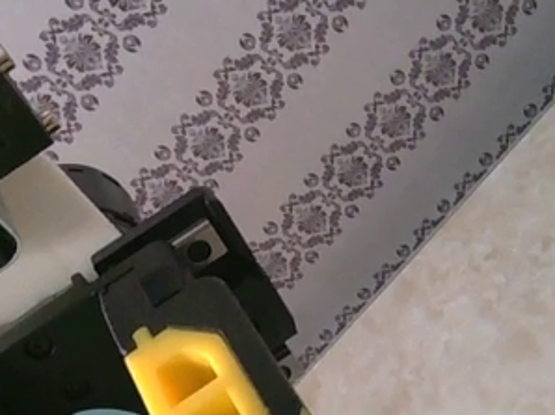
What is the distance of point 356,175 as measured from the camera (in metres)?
0.728

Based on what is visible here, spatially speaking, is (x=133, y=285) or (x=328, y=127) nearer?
(x=133, y=285)

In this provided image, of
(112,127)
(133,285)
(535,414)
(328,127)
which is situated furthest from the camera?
(328,127)

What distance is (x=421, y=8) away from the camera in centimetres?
68.2

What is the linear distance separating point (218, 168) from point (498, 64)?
0.914 feet

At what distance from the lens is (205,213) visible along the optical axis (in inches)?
6.96

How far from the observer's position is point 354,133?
71.0cm

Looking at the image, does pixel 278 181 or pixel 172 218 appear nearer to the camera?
pixel 172 218

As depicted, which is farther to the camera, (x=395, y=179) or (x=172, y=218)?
(x=395, y=179)

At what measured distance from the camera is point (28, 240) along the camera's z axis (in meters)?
0.169

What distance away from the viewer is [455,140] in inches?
29.29

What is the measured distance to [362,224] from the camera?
752 mm

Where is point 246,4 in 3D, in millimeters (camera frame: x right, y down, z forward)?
(-27, -168, 634)

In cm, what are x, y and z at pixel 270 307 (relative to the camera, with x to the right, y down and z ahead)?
(-0.2, 2.5, 18.5)

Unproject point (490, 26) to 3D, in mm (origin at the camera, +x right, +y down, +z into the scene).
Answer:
(191, -161, 709)

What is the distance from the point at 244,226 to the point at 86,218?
0.539m

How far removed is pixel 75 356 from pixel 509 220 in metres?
0.527

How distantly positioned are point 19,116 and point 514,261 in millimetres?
524

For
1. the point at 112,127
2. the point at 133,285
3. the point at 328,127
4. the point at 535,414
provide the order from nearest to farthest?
the point at 133,285
the point at 535,414
the point at 112,127
the point at 328,127

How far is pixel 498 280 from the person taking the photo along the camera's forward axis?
606 mm

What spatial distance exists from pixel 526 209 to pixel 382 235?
6.64 inches

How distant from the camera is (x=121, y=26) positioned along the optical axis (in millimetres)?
609

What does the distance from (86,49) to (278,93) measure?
0.567 feet
